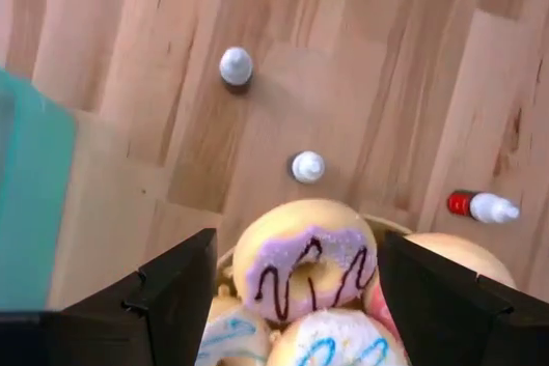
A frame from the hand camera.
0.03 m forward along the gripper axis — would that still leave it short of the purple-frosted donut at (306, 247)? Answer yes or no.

Yes

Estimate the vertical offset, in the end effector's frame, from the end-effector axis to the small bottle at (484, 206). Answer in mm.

22 mm down

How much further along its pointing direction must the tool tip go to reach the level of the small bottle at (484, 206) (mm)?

87 mm

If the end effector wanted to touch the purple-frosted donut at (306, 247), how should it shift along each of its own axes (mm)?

6 mm right, 29 mm down, 51 mm forward

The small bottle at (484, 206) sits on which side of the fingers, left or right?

Right

